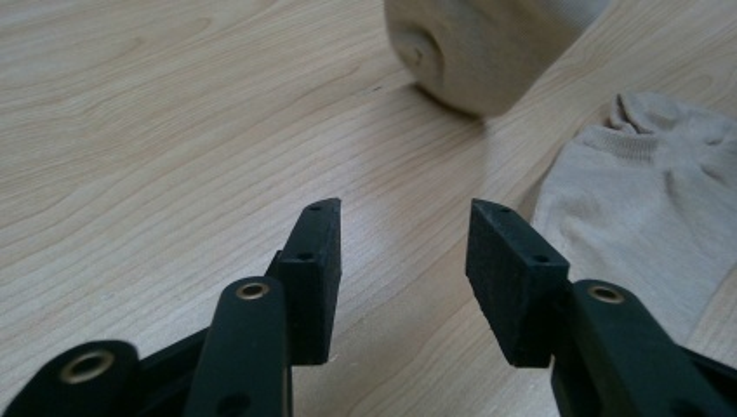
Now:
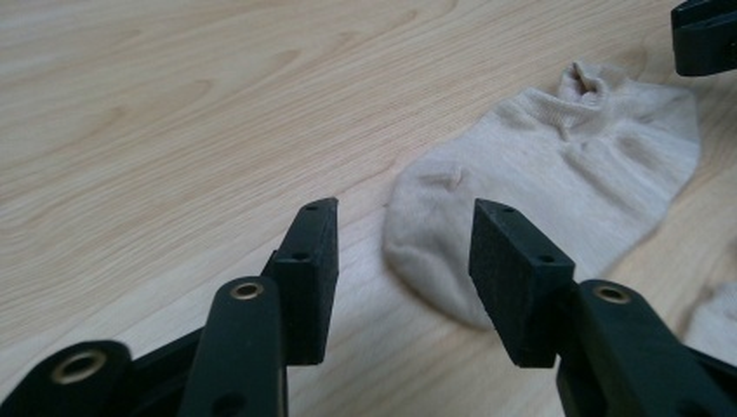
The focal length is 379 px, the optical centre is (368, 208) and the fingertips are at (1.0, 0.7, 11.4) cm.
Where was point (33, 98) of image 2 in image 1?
[67, 32]
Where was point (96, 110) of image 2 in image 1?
[120, 40]
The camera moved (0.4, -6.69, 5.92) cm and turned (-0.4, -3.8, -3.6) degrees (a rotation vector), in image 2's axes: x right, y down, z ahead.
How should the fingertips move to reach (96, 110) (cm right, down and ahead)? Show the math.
In image 1: (120, 40)
Lens distortion: small
With the camera's turn undone = (120, 40) rotated by (0.4, 3.8, 3.6) degrees = (164, 29)
Shift in y = 29 − 110 = -81 px
Pixels from centre = 29 − 208 = -179 px
Depth = (focal length × move down − pixels from centre × move ahead) ÷ shift = (379 × (-6.69) − (-179) × 5.92) ÷ (-81) = (-2535.51 − (-1059.68)) ÷ (-81) = -1475.83 ÷ (-81) = 18.2 cm
Right of the camera ≈ -13.2 cm
Down from the camera ≈ -4.8 cm
From the fingertips = (right, down, depth) − fingertips = (-13.2, -4.8, 18.2) − (1.0, 0.7, 11.4) = (-14.2, -5.5, 6.8) cm
Would closing now pinch that exact spot? no
